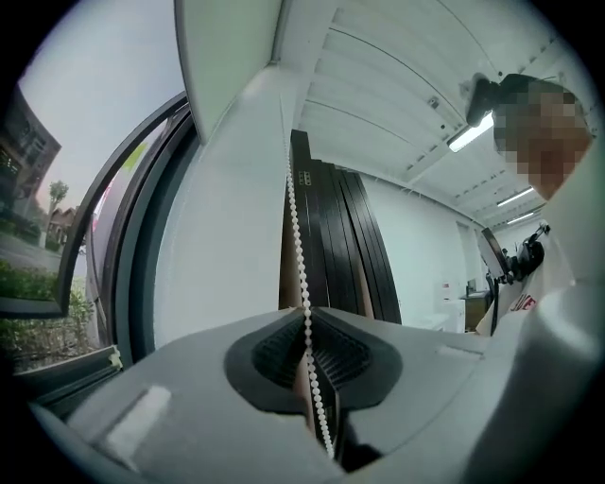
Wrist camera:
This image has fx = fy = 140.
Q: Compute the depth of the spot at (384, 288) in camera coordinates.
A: about 0.471 meters
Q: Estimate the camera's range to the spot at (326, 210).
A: about 0.508 meters
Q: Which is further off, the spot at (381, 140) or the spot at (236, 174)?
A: the spot at (381, 140)
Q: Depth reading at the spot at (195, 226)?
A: about 0.246 meters
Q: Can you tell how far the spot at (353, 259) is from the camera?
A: about 0.474 meters
